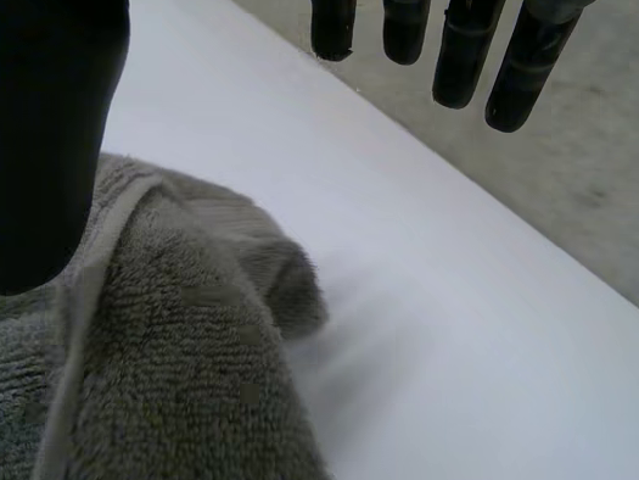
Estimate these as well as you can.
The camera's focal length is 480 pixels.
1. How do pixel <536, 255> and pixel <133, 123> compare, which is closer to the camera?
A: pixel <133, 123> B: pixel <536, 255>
A
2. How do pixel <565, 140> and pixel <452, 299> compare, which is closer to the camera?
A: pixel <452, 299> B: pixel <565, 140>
A
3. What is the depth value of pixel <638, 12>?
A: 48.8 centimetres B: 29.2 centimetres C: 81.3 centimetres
A
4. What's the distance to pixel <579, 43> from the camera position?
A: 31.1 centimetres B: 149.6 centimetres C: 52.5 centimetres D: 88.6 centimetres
C
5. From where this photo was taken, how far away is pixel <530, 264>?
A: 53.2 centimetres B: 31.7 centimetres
A
